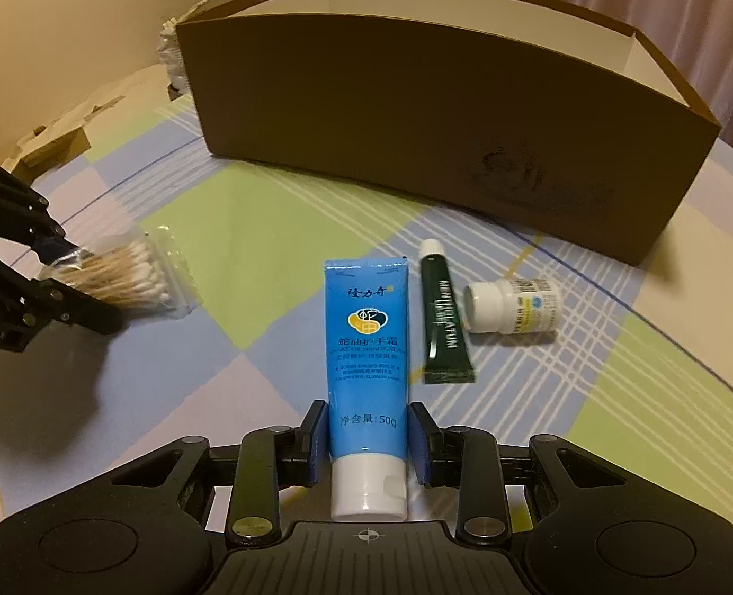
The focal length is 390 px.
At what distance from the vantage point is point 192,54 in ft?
0.703

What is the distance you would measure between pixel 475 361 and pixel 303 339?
83mm

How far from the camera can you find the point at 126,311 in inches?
7.63

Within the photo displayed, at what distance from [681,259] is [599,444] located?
17.4 cm

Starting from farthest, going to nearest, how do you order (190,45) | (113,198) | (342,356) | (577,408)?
(113,198) > (190,45) > (577,408) > (342,356)

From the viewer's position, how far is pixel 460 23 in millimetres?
337

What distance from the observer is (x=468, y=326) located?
18.3cm

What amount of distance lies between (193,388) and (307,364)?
5.5 cm

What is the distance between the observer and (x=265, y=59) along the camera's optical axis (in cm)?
20.5

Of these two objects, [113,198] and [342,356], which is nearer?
[342,356]

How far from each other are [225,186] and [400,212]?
126 millimetres

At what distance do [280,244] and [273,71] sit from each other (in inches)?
4.32

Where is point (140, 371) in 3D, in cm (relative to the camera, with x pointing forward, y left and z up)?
(17.2, 11.3, -3.6)

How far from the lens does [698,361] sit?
0.176 meters

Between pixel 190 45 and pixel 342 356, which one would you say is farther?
pixel 190 45

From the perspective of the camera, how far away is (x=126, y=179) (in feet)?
0.914

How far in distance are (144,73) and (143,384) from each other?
159.1 centimetres

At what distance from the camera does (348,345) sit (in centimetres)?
14.0

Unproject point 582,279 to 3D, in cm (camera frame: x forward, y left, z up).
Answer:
(21.4, -13.1, 1.2)

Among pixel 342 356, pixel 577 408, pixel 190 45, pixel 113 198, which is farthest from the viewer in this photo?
pixel 113 198

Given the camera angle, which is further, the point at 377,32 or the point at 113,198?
the point at 113,198

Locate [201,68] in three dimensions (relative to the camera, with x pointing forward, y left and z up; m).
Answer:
(0.222, 0.112, 0.159)

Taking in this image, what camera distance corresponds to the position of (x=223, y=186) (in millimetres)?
265
